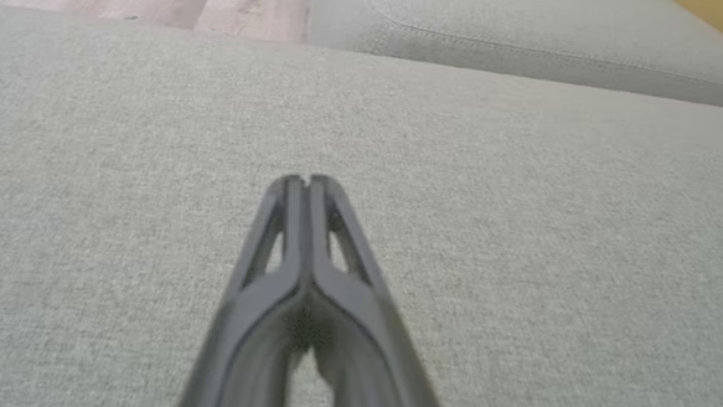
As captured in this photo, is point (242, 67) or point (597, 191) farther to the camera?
point (242, 67)

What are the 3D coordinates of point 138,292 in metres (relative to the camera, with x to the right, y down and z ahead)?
(-0.077, 0.030, 0.205)

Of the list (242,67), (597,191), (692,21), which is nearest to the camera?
(597,191)

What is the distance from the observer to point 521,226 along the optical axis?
282mm

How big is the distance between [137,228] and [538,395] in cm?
15.5

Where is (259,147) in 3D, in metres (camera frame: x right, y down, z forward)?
(-0.050, -0.028, 0.292)

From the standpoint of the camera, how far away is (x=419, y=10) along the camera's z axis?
0.679 m

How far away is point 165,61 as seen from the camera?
0.359 meters

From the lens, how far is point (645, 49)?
71.6 centimetres

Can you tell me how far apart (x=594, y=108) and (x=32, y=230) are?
0.364 meters

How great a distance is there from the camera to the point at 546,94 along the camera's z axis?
0.439m

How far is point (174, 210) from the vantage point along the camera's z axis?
24.1 cm

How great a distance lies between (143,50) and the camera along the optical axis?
0.369m

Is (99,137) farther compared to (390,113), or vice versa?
(390,113)

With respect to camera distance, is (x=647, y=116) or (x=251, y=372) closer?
(x=251, y=372)

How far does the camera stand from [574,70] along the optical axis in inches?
27.27

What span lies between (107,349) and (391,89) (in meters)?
0.251

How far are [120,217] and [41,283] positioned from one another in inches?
1.63

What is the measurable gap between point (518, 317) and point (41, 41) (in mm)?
319

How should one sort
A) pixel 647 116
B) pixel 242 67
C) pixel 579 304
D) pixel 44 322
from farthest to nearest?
pixel 647 116 → pixel 242 67 → pixel 579 304 → pixel 44 322

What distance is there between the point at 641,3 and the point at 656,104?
446 millimetres

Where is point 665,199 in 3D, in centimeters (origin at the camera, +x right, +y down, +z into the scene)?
(15.6, -0.3, 32.9)

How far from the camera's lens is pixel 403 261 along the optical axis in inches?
9.69
